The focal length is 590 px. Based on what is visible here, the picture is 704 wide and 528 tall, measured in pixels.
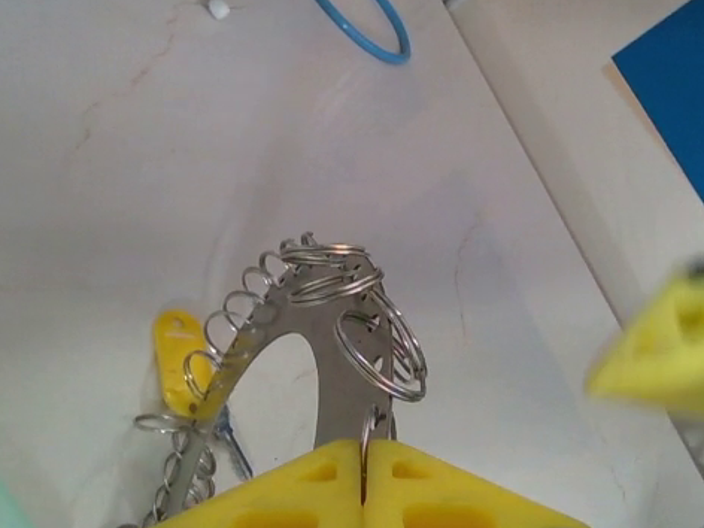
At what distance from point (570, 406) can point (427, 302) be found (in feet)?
0.545

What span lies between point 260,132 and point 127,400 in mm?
193

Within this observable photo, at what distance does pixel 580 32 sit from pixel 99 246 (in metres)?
0.697

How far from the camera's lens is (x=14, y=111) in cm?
24.5

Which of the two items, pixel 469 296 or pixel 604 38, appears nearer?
pixel 469 296

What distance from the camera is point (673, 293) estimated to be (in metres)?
0.149

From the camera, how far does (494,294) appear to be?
470 millimetres

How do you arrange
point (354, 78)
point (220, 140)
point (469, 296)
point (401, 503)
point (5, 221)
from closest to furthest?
1. point (401, 503)
2. point (5, 221)
3. point (220, 140)
4. point (469, 296)
5. point (354, 78)

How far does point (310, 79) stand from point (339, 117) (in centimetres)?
3.4

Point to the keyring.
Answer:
(327, 331)

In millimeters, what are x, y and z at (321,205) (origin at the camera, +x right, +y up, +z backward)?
(-19, 37, -365)

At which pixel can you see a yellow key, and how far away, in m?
(181,352), 0.244 m

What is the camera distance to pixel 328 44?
1.584ft

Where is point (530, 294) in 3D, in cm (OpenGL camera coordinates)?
(15.7, -2.7, -51.7)

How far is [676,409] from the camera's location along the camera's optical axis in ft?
0.530

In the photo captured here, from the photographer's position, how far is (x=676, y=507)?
51.1 cm

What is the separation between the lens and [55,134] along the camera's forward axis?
25.4cm

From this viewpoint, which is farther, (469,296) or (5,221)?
(469,296)

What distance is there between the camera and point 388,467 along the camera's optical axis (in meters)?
0.081
